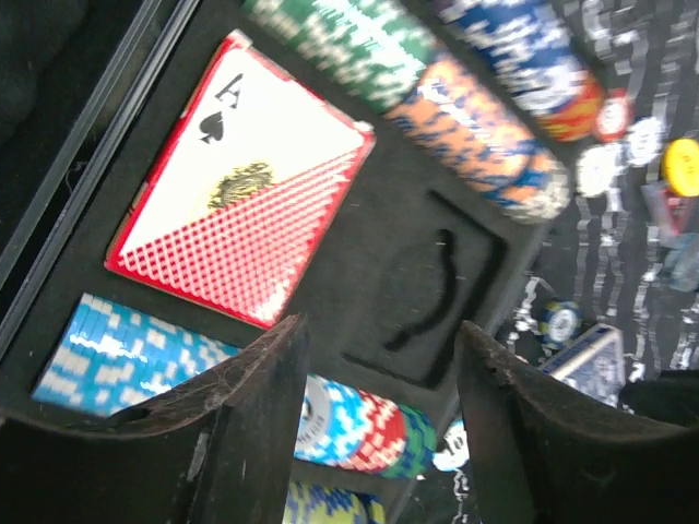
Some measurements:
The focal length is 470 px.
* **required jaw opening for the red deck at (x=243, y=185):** 6.4 centimetres.
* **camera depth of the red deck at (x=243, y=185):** 17.2 centimetres.
